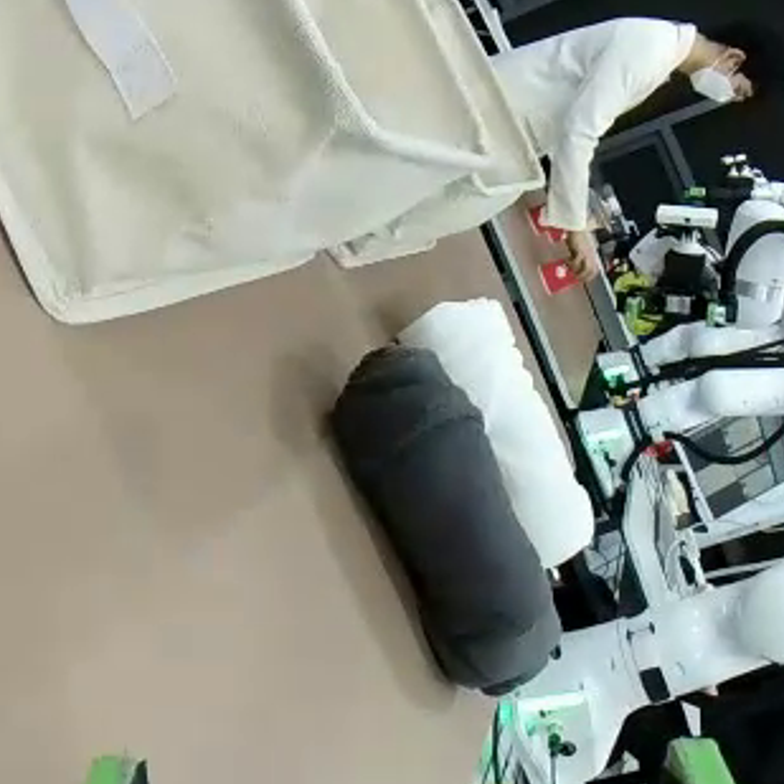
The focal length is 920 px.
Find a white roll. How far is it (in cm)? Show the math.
Pixel: (473, 338)
Edge pixels: (440, 306), (590, 541)
Apparent span = √((590 - 440)² + (541 - 306)²) = 279 px
True span ≈ 21.0 cm
Distance = focal length · true span / apparent span = 920 · 21.0 / 279 = 69.2 cm
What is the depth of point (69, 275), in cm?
31.3
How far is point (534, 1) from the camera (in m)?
4.055
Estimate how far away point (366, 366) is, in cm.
50.4
